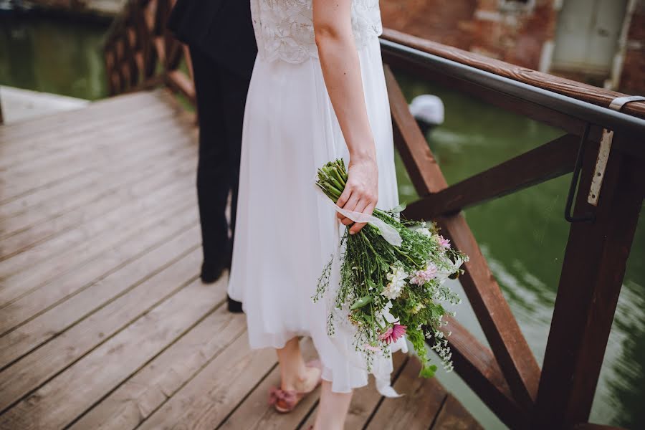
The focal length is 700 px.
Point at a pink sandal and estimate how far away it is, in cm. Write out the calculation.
Position in the image: (292, 395)
Endpoints: (274, 407), (322, 368)
Size in pixels = sqrt((322 - 274)**2 + (407 - 368)**2) = 62 px
Real size ~ 17.5 cm
Distance from the camera = focal length * real size / size in pixels = 700 * 17.5 / 62 = 197.6 cm
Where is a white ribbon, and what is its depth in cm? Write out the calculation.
Position in the image: (370, 220)
Endpoints: (316, 188), (402, 241)
Size in pixels = sqrt((402 - 316)**2 + (241 - 188)**2) = 101 px
Real size ~ 20.8 cm
Distance from the camera = focal length * real size / size in pixels = 700 * 20.8 / 101 = 144.2 cm
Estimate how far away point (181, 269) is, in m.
2.574
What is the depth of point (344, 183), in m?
1.456
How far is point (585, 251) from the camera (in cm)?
155.9
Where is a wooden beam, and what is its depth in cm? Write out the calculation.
Position in the image: (476, 267)
Endpoints: (385, 69), (531, 405)
Size in pixels = sqrt((531 - 385)**2 + (405 - 69)**2) = 366 px
Real size ~ 98.9 cm
Distance from the camera = focal length * real size / size in pixels = 700 * 98.9 / 366 = 189.2 cm
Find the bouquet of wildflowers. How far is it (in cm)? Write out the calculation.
Position in the image: (392, 280)
Endpoints: (338, 160), (433, 373)
Size in pixels = sqrt((433 - 338)**2 + (373 - 160)**2) = 233 px
Real size ~ 49.0 cm
Distance from the camera = focal length * real size / size in pixels = 700 * 49.0 / 233 = 147.2 cm
